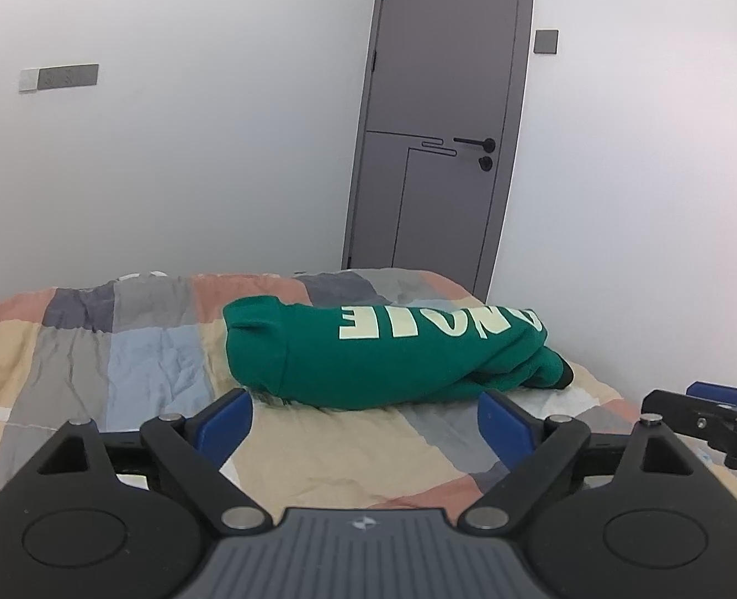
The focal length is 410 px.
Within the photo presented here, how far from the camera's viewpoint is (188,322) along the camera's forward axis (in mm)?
679

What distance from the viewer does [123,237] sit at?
1.512 meters

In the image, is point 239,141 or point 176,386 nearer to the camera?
point 176,386

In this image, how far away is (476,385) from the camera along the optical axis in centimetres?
59.2

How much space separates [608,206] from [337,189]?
4.408ft

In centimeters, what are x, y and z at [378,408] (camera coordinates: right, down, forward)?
(1.5, 15.9, 59.2)

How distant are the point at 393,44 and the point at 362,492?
6.065ft

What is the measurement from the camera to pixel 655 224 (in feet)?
2.873

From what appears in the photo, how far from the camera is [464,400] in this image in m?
0.609

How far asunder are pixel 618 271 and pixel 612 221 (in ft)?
0.464

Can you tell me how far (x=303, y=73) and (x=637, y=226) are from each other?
59.66 inches

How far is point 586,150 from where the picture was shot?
1.018 m

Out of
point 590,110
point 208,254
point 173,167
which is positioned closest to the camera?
point 590,110

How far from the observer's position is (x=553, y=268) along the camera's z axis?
46.29 inches

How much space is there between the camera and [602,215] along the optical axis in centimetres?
101.1

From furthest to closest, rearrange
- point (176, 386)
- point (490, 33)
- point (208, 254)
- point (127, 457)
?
1. point (208, 254)
2. point (490, 33)
3. point (176, 386)
4. point (127, 457)

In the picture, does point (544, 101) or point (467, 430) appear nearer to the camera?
point (467, 430)

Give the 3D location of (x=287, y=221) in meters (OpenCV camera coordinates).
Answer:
(-0.388, -0.376, 1.928)

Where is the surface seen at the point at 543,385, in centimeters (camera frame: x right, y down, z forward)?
(27.8, 13.6, 60.4)

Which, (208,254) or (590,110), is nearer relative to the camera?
(590,110)

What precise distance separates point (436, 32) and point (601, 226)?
104.8cm

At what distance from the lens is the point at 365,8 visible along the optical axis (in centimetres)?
166.5

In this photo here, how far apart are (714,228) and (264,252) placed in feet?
5.896
